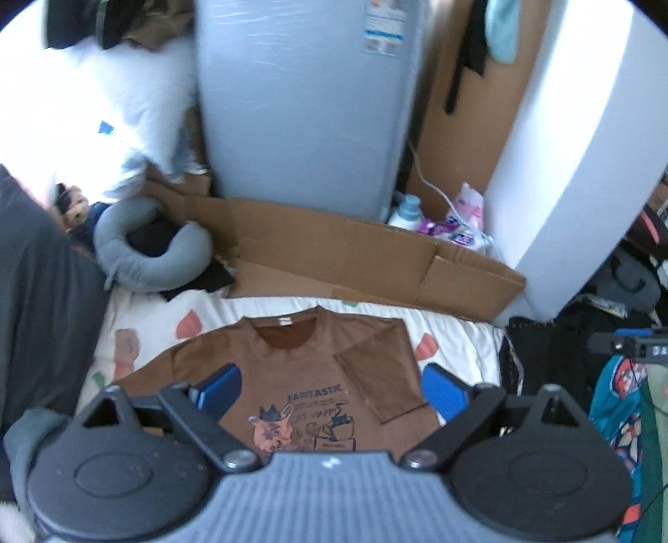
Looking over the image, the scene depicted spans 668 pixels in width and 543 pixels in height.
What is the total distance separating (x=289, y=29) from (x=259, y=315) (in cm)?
61.3

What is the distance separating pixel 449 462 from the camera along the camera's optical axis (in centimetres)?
6.0

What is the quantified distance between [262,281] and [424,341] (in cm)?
43.6

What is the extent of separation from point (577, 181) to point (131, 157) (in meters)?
0.90

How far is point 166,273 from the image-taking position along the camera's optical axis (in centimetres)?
62.4

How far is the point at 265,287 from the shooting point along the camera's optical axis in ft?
2.59

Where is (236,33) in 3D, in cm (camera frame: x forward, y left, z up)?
(40.9, 17.9, 48.3)

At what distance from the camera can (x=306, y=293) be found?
0.79 metres

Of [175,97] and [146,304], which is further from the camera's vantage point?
[146,304]

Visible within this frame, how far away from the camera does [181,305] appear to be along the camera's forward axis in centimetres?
64.4

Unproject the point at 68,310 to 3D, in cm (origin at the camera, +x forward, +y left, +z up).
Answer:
(47.6, 55.4, -3.7)

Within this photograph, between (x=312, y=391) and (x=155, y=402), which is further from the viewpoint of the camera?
(x=312, y=391)

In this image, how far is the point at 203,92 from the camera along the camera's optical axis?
511mm

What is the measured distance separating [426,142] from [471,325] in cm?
50.0

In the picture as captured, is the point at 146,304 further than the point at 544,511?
Yes

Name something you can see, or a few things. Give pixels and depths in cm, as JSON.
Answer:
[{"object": "white patterned bedding", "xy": [451, 338], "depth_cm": 71.5}, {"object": "grey neck pillow", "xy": [146, 250], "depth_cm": 62.7}, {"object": "grey appliance", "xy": [301, 104], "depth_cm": 52.2}, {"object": "brown long-sleeved shirt", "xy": [292, 363], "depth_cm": 64.8}]

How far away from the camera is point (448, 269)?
2.073 feet

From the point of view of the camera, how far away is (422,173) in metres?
0.80
